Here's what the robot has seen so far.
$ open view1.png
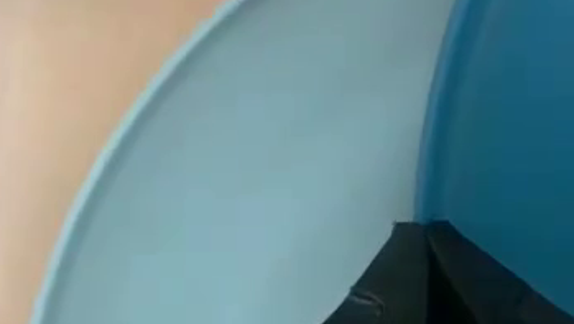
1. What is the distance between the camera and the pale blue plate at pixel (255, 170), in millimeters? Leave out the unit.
121
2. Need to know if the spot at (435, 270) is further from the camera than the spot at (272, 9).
No.
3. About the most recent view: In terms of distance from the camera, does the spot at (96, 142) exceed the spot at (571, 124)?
Yes.
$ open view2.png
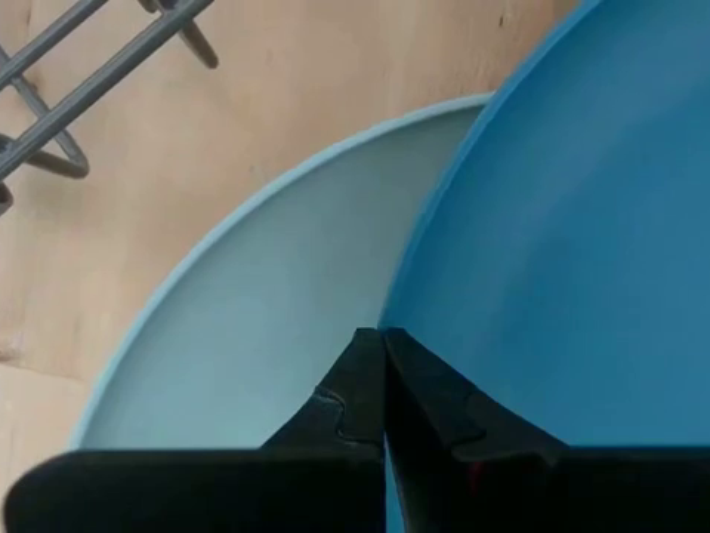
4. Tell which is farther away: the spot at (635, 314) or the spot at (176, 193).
spot at (176, 193)
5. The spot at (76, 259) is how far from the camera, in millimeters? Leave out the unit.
158
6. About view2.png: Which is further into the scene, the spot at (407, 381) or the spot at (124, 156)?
spot at (124, 156)
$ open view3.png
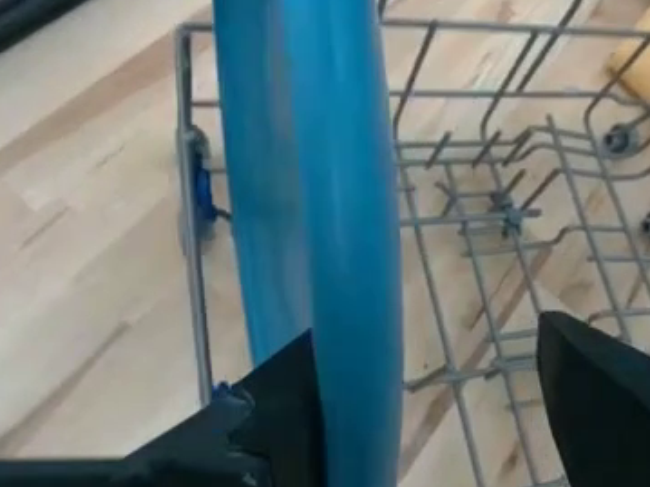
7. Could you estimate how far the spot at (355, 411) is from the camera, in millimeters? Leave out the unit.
77
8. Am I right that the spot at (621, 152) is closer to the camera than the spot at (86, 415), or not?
No.
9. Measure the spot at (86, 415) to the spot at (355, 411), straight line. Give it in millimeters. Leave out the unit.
283
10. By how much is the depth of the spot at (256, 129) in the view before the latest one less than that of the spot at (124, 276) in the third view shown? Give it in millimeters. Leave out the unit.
194
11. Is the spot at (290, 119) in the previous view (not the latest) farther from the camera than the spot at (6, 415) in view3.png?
No.
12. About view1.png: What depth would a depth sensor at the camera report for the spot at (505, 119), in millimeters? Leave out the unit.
103
